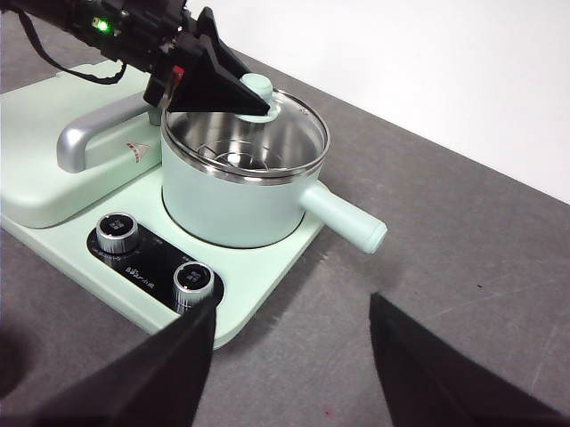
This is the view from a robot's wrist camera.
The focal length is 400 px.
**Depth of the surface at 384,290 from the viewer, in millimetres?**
460 millimetres.

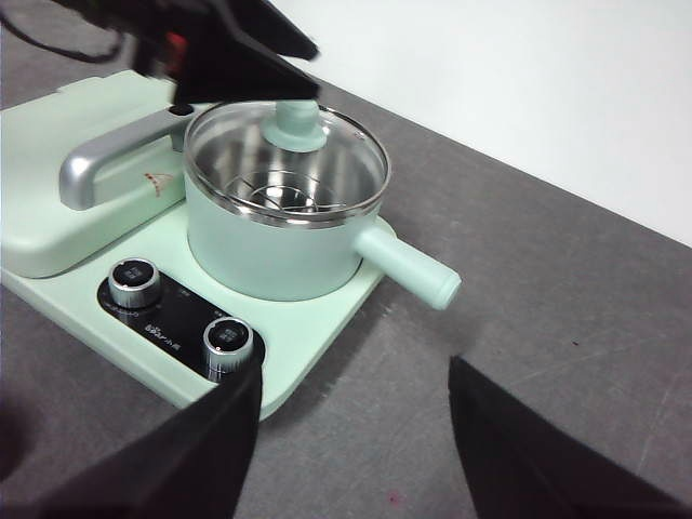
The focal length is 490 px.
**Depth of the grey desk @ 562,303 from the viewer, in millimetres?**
540 millimetres.

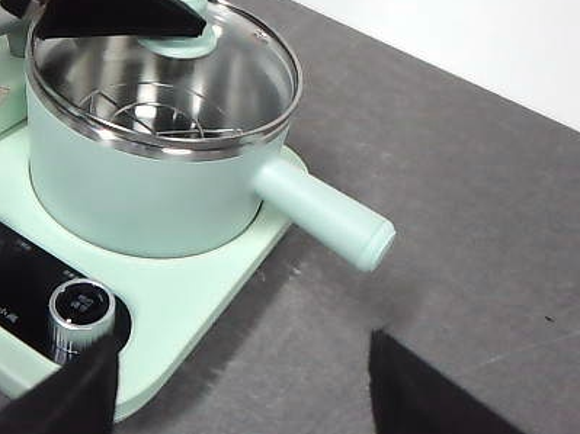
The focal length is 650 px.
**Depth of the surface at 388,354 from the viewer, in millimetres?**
112 millimetres.

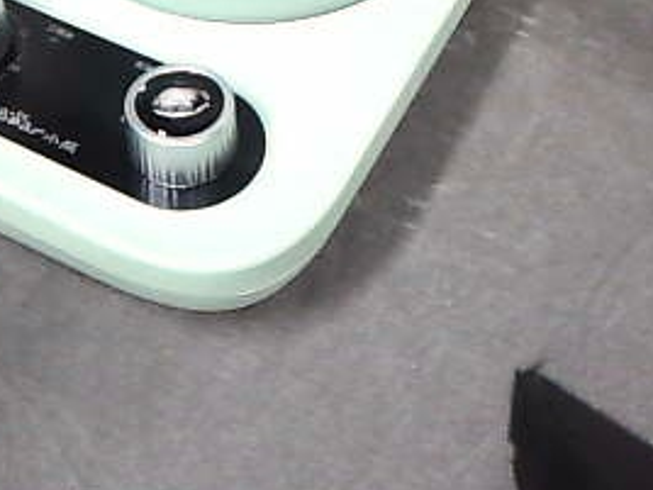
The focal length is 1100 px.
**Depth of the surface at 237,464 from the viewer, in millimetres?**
338 millimetres.

